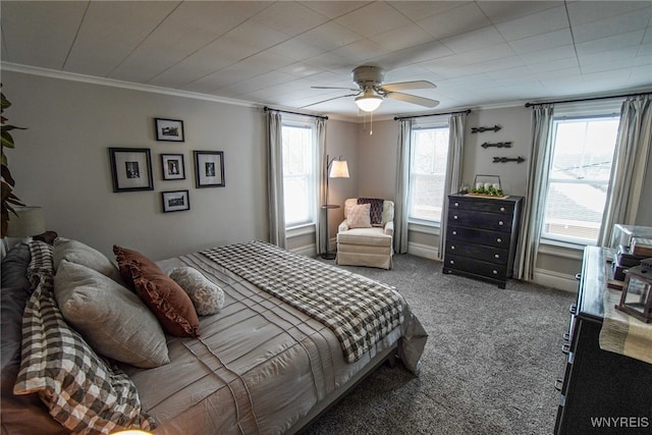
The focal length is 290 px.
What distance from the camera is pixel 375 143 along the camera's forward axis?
5293mm

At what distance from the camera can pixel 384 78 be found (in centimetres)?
257

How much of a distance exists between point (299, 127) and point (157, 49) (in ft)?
8.78

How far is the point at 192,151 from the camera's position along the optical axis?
134 inches

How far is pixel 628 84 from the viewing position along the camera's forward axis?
2795 mm

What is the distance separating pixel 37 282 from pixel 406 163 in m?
4.55

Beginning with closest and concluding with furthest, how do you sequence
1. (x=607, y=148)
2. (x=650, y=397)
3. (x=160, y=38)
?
1. (x=650, y=397)
2. (x=160, y=38)
3. (x=607, y=148)

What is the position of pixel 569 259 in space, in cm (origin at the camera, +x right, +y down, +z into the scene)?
(300, 51, 361)

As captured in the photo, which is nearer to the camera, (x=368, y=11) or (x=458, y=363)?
(x=368, y=11)

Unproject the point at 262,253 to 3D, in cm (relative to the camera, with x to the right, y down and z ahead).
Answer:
(-67, 37, 307)

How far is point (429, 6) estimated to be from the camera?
1421 millimetres

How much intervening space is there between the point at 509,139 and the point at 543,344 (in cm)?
259

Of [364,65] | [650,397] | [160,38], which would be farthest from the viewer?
[364,65]

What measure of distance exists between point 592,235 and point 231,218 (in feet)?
14.6

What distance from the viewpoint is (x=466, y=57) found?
2133 millimetres

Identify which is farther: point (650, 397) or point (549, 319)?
point (549, 319)

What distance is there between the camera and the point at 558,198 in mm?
3707

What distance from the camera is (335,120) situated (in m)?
5.03

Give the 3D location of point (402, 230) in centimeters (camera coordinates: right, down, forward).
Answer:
(131, 23, 502)

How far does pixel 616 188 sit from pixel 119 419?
14.9 feet

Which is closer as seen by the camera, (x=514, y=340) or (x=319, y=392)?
(x=319, y=392)

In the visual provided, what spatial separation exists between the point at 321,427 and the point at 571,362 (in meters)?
1.38

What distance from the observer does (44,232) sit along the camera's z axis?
2.41 meters
